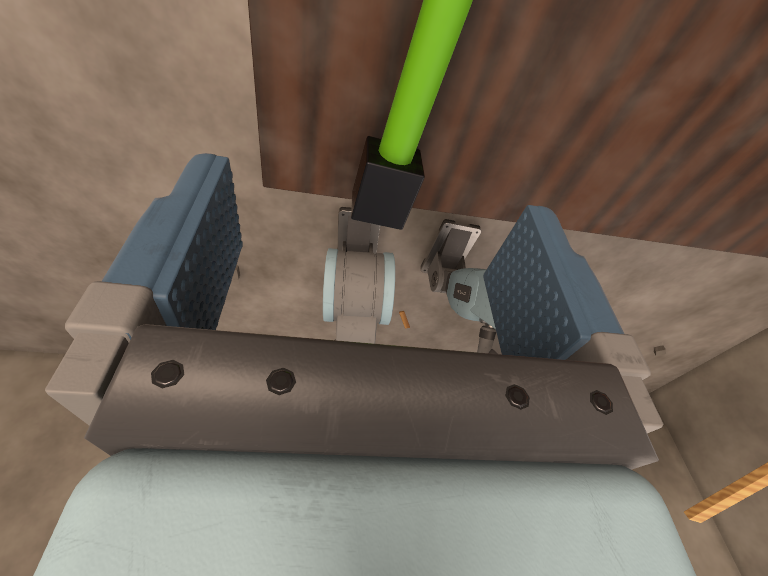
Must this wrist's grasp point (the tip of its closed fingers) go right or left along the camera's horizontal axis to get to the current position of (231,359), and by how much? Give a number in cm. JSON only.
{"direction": "left", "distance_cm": 2.4}

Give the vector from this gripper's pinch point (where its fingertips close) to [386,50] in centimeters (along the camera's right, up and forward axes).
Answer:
(0.4, 15.2, 13.9)

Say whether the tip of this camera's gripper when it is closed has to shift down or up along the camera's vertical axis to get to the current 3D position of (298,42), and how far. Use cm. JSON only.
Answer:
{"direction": "up", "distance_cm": 15.5}

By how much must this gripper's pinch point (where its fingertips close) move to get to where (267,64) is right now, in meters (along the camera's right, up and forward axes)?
(-0.085, 0.146, 0.144)

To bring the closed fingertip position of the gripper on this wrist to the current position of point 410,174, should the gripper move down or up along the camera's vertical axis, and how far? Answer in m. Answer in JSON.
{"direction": "up", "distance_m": 0.071}

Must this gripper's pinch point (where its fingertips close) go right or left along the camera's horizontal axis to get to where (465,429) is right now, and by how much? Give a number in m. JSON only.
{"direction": "right", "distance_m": 0.016}

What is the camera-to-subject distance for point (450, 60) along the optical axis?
274 millimetres

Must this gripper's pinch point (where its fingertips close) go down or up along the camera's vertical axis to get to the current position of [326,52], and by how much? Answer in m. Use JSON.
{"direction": "up", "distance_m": 0.151}

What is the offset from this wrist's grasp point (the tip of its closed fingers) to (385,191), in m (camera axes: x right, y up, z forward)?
(0.004, 0.060, 0.180)

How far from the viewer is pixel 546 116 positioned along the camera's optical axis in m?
0.308

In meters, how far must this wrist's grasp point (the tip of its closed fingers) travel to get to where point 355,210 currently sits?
0.201

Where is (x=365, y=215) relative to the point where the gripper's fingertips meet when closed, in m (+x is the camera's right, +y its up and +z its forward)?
(-0.014, 0.043, 0.199)

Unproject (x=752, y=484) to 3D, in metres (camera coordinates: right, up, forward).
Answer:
(1.310, -0.698, 1.298)

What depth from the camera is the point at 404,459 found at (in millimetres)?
60

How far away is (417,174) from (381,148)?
0.037m

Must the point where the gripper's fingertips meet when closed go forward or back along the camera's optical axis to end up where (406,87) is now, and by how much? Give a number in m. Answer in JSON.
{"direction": "forward", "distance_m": 0.130}

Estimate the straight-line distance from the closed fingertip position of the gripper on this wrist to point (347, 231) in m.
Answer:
0.969

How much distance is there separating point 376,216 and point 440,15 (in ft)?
0.501

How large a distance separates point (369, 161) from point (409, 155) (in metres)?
0.034

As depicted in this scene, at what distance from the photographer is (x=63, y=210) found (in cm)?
105.0
